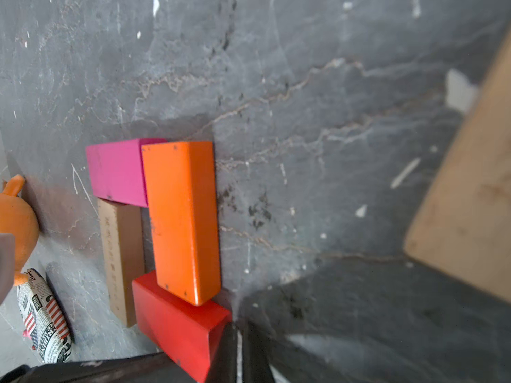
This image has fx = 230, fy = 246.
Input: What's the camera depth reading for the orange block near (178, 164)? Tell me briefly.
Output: It's 8.4 centimeters away.
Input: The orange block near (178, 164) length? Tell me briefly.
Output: It's 6.1 centimeters long.
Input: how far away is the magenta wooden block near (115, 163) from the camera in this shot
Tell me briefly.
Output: Roughly 11.4 centimeters from the viewpoint.
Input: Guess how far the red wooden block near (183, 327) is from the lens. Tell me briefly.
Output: It's 10.2 centimeters away.
